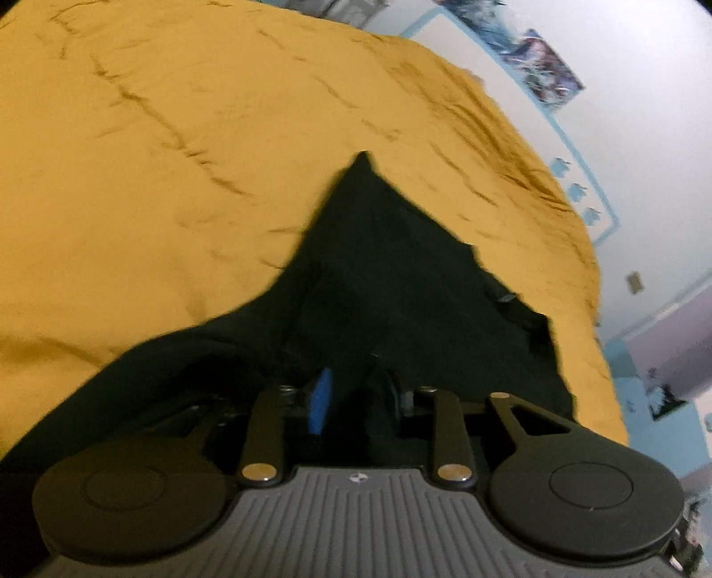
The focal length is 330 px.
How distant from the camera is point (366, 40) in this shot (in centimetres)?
88.5

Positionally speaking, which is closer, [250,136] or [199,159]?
[199,159]

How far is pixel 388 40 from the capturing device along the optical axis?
40.46 inches

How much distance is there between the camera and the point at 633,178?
4.403 feet

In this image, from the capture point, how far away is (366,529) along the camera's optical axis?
0.050m

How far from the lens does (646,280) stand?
160.9 centimetres

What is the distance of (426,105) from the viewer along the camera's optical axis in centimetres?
100.4

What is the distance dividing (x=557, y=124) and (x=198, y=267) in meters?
1.871

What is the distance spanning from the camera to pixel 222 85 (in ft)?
0.786

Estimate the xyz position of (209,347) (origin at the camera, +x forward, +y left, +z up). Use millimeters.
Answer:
(101, 50, -16)

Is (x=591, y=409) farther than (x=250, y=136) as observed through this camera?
Yes

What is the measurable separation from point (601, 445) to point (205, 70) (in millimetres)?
362

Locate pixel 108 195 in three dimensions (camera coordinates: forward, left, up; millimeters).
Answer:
(125, 125, 51)

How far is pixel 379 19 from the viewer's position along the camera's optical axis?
1.300 meters

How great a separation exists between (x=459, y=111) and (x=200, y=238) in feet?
4.130

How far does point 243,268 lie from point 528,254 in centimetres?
79.3

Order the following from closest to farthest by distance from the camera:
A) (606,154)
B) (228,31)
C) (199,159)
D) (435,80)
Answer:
1. (199,159)
2. (228,31)
3. (435,80)
4. (606,154)

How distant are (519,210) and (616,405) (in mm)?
797

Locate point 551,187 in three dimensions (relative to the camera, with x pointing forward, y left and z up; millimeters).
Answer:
(1303, -866, 509)

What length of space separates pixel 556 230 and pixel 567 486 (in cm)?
151.7

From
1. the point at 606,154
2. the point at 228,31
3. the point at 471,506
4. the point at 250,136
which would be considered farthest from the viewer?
the point at 606,154

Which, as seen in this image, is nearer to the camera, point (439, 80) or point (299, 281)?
point (299, 281)

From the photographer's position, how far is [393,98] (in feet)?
2.317
